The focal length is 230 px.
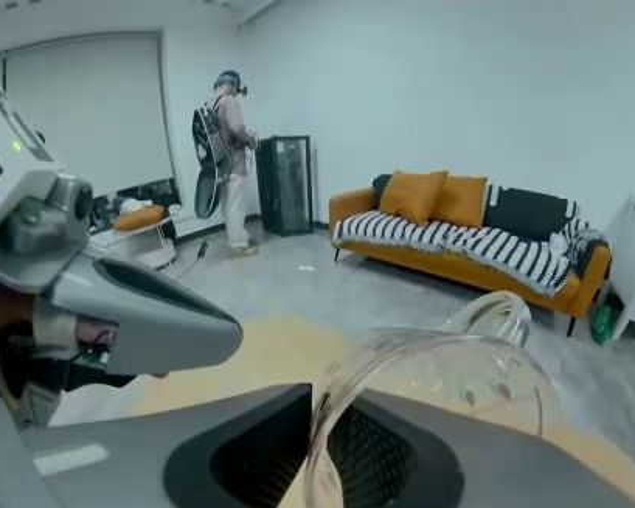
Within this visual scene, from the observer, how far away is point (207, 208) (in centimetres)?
177.2

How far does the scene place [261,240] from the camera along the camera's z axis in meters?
2.53

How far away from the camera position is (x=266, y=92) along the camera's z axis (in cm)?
250.8

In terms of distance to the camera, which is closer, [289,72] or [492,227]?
[492,227]

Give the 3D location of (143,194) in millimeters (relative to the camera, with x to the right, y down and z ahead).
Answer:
(-2035, -720, 2385)

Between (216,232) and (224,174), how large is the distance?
1289 mm

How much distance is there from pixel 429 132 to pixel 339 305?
143.0cm

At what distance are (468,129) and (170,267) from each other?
274.7cm

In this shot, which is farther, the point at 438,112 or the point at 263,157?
the point at 263,157

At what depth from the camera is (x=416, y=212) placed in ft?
4.60

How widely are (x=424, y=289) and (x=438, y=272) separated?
19.5 centimetres

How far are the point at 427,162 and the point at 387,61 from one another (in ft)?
2.91

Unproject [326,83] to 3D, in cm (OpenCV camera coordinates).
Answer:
(8.3, -162.3, 198.4)

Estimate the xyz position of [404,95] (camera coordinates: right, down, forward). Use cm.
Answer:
(66.6, -124.1, 159.7)

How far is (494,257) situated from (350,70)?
6.220ft

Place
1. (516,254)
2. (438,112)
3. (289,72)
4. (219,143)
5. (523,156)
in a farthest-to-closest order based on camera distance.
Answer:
(289,72), (219,143), (438,112), (523,156), (516,254)

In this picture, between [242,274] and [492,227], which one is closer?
[492,227]

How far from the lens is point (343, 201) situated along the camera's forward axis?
1665mm

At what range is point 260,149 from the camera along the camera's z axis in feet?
7.71

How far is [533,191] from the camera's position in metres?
1.21

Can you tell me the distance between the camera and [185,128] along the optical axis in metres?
2.33

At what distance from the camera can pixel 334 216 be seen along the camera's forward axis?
5.443 feet

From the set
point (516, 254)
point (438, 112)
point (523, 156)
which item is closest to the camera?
point (516, 254)
